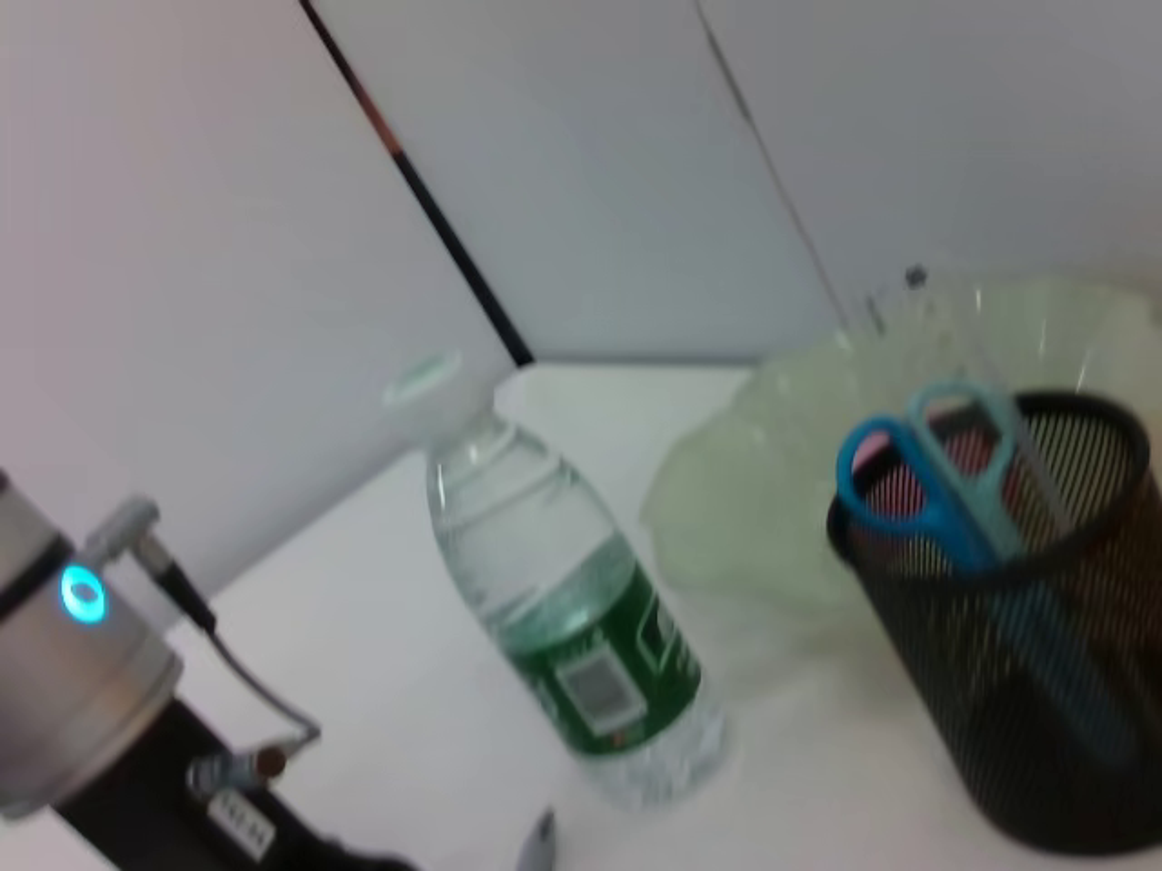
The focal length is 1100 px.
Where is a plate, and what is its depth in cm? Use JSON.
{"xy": [781, 456], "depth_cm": 52.2}
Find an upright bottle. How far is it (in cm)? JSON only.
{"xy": [567, 626], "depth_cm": 36.3}
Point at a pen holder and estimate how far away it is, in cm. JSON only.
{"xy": [1017, 619], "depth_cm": 26.8}
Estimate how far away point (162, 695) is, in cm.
31.3
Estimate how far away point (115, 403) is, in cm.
80.2
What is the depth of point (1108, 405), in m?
0.29
